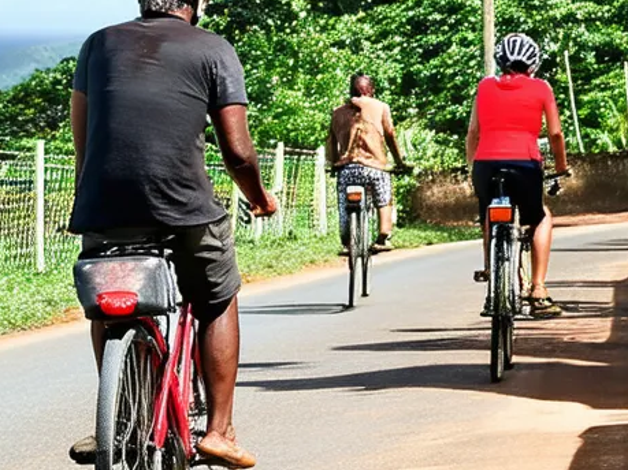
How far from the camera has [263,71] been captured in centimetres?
4402

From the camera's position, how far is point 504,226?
978cm

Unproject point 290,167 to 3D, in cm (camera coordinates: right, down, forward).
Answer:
(-42, -122, 3039)

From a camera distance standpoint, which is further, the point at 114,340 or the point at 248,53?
the point at 248,53

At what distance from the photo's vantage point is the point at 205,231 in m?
5.37

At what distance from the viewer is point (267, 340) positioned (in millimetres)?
12422

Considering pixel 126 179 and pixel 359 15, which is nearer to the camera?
pixel 126 179

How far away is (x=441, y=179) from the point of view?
138 feet

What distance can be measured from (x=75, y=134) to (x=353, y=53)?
4256cm

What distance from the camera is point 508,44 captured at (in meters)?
10.2

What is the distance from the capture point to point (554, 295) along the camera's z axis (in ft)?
52.0

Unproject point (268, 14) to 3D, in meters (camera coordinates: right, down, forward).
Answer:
(-1.46, -7.14, 54.58)

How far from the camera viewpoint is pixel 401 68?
48.6m

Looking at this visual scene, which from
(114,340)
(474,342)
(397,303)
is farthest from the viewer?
(397,303)

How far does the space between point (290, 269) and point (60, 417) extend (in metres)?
13.2

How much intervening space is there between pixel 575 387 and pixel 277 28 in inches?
1784

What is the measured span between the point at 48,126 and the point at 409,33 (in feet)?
62.3

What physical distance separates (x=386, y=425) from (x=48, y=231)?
12.7m

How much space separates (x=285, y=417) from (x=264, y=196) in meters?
2.99

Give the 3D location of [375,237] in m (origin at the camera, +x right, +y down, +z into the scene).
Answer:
(0.56, 0.02, 15.33)

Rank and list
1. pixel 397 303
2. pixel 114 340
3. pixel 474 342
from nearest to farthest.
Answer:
pixel 114 340, pixel 474 342, pixel 397 303

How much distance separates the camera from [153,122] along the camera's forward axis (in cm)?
523

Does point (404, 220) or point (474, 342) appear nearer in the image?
point (474, 342)
